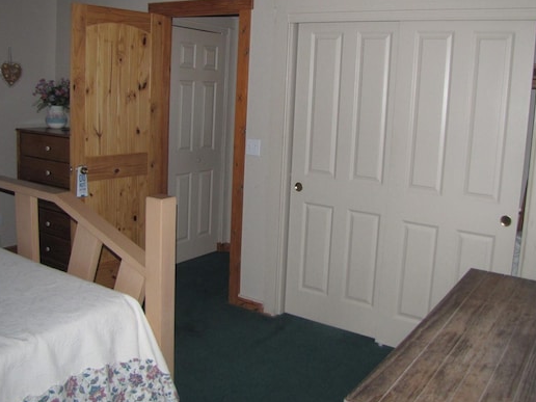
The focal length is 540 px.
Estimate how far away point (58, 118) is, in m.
4.199
